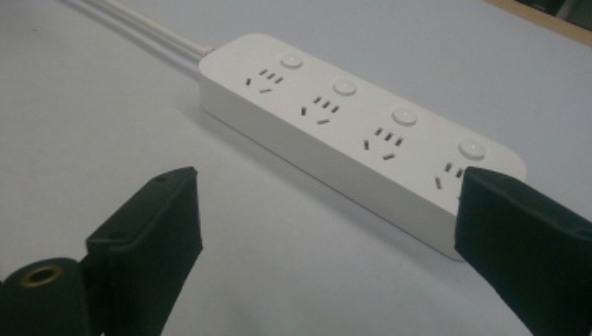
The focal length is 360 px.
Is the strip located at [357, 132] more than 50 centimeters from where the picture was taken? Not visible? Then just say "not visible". No
